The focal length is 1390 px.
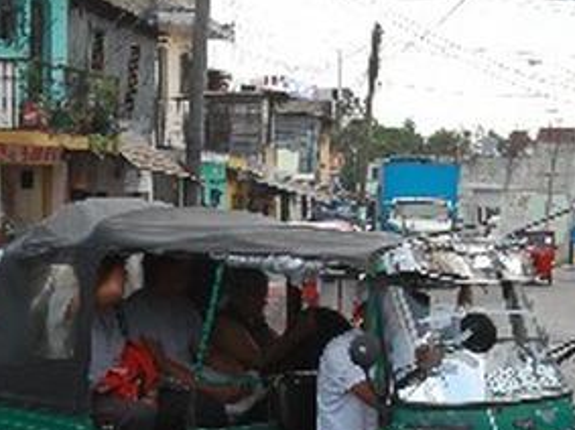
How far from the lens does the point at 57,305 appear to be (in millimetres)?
7084

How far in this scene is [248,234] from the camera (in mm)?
6635

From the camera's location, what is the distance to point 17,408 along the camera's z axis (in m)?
7.15

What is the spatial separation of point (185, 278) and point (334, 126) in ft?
219

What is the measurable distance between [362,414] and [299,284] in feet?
3.23

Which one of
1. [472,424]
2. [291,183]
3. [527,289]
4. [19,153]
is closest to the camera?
[472,424]

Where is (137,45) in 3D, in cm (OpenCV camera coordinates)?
(-376, -424, 3448)

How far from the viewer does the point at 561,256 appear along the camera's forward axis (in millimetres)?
73665

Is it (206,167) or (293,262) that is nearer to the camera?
(293,262)

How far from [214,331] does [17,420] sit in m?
1.12

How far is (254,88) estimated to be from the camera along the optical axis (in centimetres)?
4987

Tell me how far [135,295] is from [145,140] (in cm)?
2590

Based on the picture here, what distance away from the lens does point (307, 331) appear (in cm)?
726

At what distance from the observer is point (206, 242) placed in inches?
260

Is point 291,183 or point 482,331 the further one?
point 291,183

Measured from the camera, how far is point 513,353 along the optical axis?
6682 millimetres

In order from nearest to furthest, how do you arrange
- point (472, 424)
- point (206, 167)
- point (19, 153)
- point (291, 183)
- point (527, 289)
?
point (472, 424) → point (527, 289) → point (19, 153) → point (206, 167) → point (291, 183)

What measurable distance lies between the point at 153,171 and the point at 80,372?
23171 millimetres

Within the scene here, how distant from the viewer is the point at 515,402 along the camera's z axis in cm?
632

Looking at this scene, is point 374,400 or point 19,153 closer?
point 374,400

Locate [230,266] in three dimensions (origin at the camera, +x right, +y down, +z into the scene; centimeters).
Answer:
(-28, 25, 676)

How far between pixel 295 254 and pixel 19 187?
22.0 meters

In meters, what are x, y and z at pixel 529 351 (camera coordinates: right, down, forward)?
(1.16, 0.66, 6.84)
